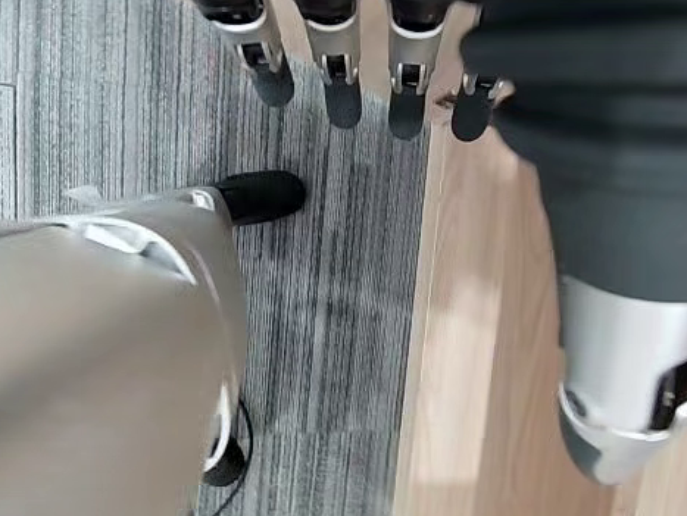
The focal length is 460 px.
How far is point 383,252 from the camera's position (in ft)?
2.201

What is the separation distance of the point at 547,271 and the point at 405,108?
537 millimetres

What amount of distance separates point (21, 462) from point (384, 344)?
63.1cm

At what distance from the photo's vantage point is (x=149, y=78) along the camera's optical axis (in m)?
0.595

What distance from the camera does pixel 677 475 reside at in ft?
0.808

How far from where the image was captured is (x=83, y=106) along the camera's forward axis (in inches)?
23.25

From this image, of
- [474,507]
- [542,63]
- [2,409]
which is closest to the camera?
[542,63]

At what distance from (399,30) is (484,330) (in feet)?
1.822

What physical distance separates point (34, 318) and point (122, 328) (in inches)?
0.71

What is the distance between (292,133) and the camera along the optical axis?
2.060 feet

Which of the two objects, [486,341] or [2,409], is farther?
[486,341]

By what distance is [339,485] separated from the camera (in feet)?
2.358

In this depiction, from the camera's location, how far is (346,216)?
0.655 metres

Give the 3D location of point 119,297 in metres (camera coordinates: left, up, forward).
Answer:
(0.055, -0.010, 0.119)

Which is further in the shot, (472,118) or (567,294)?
(472,118)

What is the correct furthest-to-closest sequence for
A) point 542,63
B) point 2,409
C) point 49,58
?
point 49,58 > point 2,409 > point 542,63

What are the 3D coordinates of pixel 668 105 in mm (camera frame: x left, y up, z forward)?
(-32, 15, 43)

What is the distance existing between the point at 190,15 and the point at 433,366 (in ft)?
1.811

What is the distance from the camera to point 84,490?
89 mm

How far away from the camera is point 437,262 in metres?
0.610

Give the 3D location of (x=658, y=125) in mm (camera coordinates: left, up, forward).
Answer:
(-31, 13, 44)

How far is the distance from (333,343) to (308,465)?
0.628 ft

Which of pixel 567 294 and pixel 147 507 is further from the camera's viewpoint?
pixel 147 507
